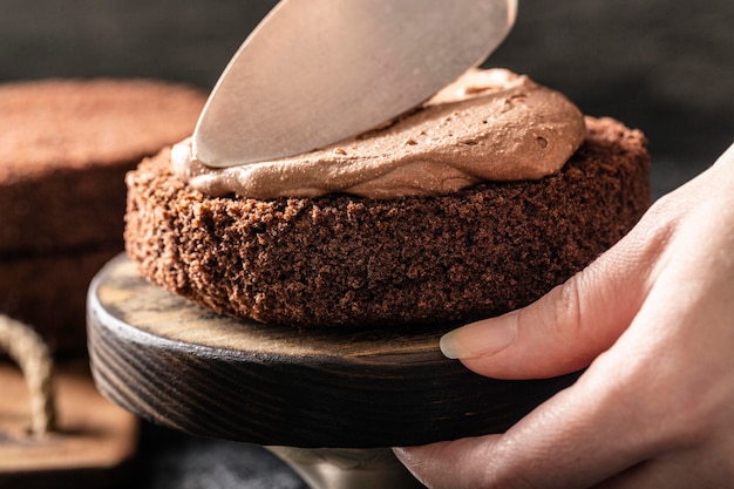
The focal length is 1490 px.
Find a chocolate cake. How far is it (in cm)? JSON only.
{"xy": [389, 240], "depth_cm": 38.1}
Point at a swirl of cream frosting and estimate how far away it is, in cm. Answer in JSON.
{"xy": [421, 147], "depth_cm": 38.6}
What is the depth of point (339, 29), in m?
0.423
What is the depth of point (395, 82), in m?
0.423
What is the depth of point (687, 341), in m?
0.351
